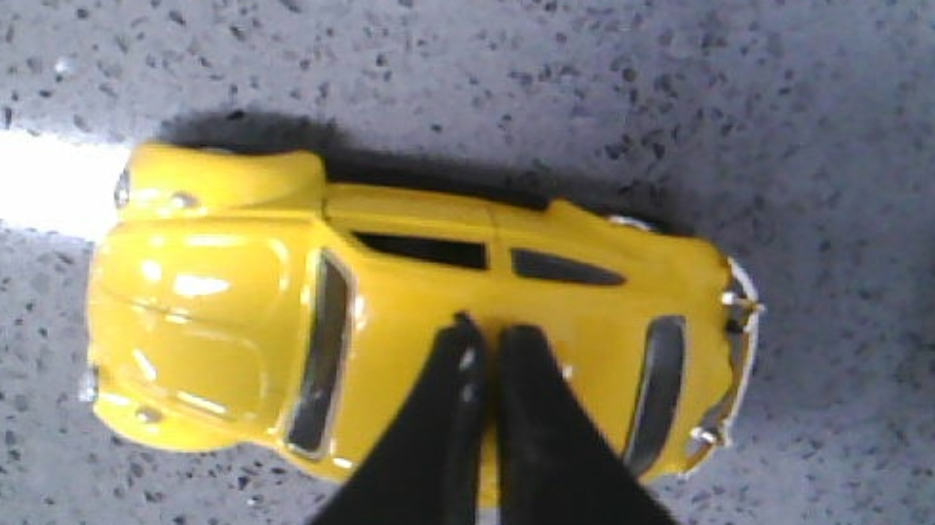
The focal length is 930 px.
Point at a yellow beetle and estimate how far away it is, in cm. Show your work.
Position in the image: (272, 301)
Endpoints: (89, 274), (742, 392)
Apparent span = sqrt((742 - 89)^2 + (392 - 274)^2) = 664 px
Actual span: about 10.1 cm
Distance from the camera = focal length * actual span / apparent span = 930 * 10.1 / 664 = 14.1 cm
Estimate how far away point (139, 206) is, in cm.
13.7
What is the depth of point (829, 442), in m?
0.178
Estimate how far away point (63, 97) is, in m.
0.152
